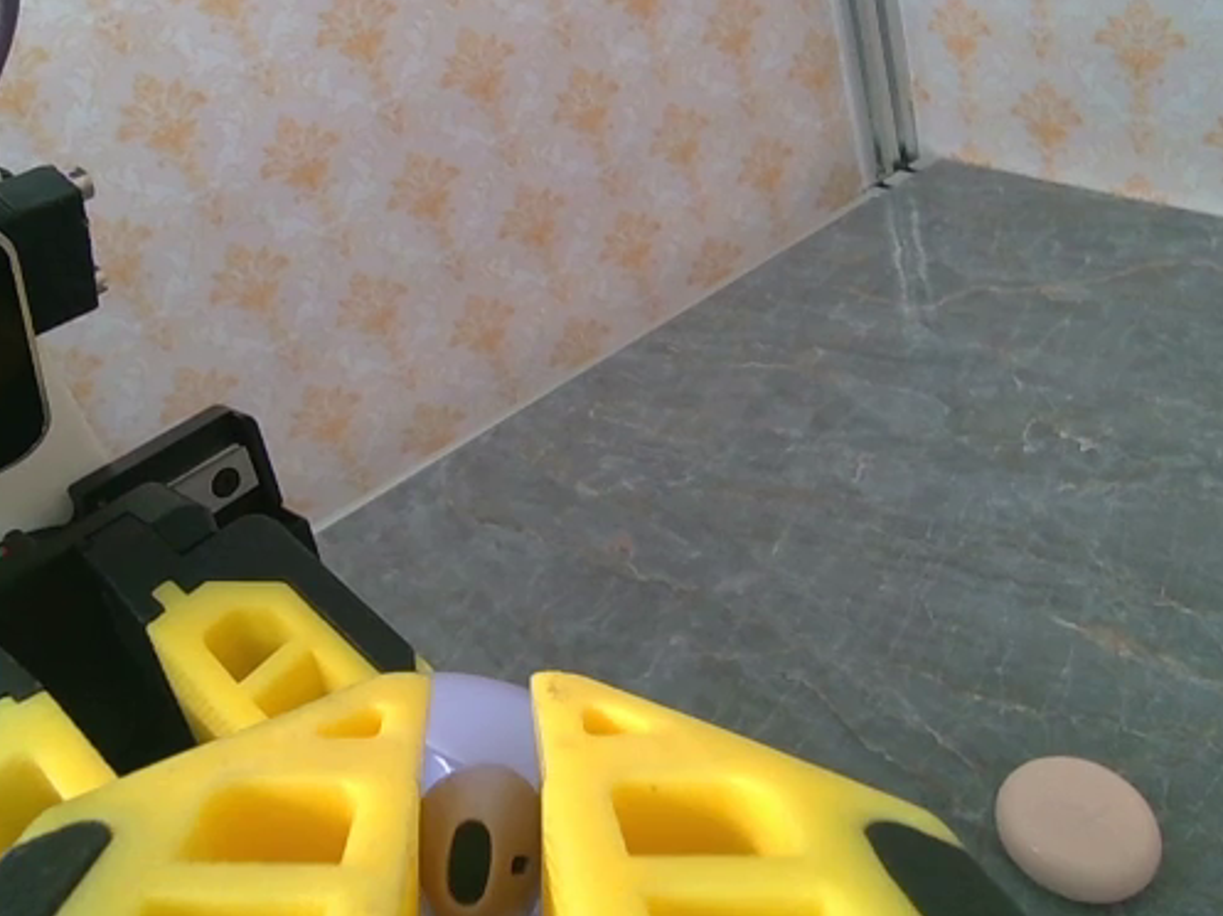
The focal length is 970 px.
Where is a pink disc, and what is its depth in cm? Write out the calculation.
Position in the image: (1081, 828)
Edge pixels: (1077, 759), (1077, 899)
Size in pixels = 899 - 759 = 140 px
Real size ≈ 4.7 cm
Depth = focal length * real size / size in pixels = 970 * 4.7 / 140 = 32.6 cm
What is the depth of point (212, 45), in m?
0.615
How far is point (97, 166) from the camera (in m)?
0.609
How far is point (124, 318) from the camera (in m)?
0.650
